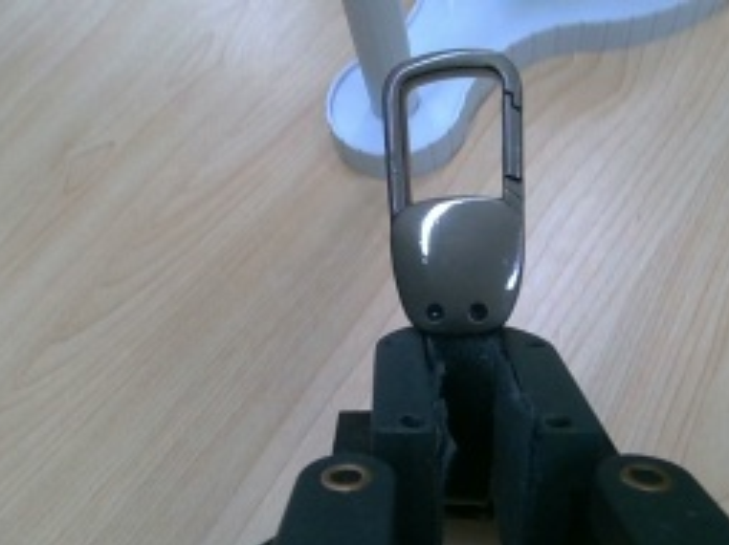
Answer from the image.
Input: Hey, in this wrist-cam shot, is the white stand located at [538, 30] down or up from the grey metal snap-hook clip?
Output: up
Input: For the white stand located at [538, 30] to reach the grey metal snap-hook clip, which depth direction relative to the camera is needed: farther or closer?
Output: closer
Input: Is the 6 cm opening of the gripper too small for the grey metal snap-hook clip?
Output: No
